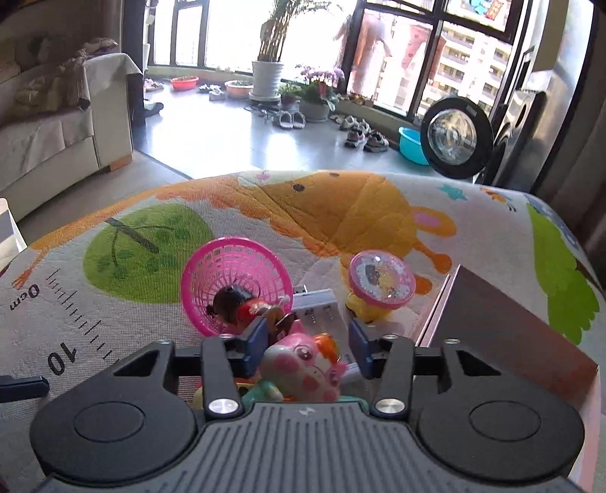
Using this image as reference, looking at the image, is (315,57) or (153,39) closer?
(315,57)

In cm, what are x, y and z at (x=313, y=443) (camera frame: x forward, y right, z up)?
(4.7, 0.1, -3.7)

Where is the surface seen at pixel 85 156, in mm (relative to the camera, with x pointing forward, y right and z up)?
(1025, -1110, 496)

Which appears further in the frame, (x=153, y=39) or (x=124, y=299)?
(x=153, y=39)

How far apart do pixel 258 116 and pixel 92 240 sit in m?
2.20

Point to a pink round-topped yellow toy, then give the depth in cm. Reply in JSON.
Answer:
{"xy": [381, 282], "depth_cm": 21.0}

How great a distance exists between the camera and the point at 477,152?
1261 millimetres

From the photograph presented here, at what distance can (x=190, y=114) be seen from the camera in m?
2.00

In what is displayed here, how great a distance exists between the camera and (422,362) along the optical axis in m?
0.08

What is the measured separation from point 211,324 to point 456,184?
1.320ft

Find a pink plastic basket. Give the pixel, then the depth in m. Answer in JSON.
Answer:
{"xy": [235, 280], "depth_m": 0.199}

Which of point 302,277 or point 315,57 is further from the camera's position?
point 315,57

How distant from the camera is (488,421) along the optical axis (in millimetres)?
45

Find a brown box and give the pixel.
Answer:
(500, 325)

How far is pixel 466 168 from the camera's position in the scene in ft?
4.43

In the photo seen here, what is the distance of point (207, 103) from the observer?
227.1 centimetres

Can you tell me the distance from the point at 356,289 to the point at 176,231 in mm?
193

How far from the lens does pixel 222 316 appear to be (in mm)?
188

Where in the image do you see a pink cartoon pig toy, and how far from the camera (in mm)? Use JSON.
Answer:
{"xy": [306, 370], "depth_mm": 116}

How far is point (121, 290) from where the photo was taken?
0.21 metres

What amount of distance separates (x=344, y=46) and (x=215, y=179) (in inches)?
98.86

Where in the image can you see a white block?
(316,307)
